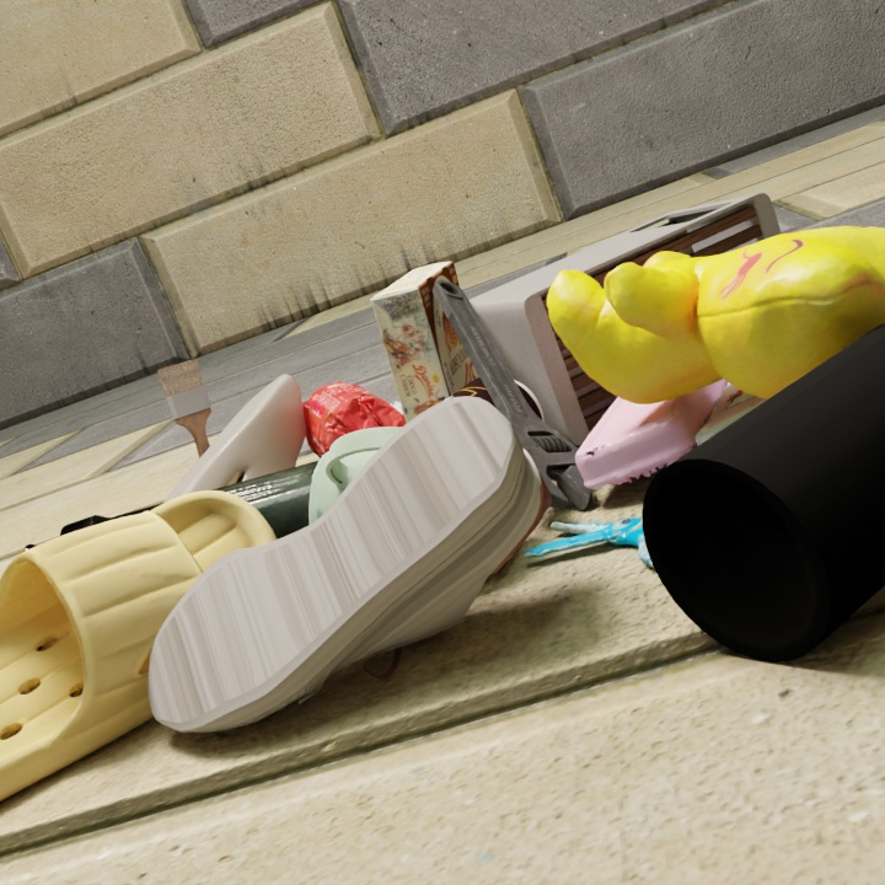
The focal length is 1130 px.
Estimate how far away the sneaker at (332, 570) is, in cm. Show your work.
Edges: (157, 722), (529, 456)
True size across the line of sight ≈ 23.0 cm
Size in the image = √((529 - 157)² + (722 - 456)²) = 457 px
Depth = focal length × true size / size in the image = 1130 × 23.0 / 457 = 56.9 cm
